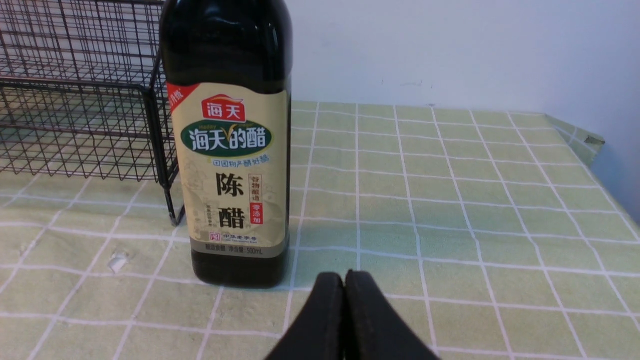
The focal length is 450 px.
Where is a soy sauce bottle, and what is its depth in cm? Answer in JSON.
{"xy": [225, 36], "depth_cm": 20.9}
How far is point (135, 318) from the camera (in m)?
0.29
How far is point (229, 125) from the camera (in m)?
0.23
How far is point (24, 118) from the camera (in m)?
0.48
